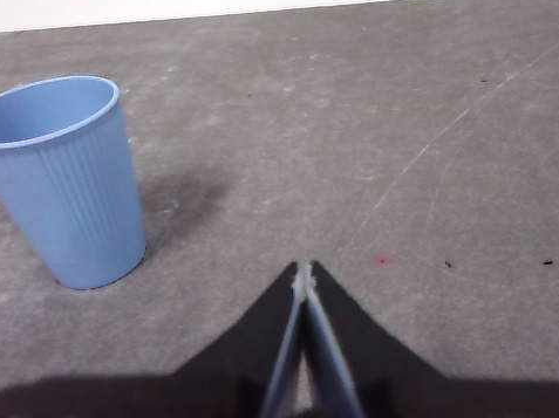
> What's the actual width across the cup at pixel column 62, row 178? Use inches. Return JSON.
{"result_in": 2.7}
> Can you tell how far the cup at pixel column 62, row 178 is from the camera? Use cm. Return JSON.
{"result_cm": 25.3}
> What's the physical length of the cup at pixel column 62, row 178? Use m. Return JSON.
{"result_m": 0.119}
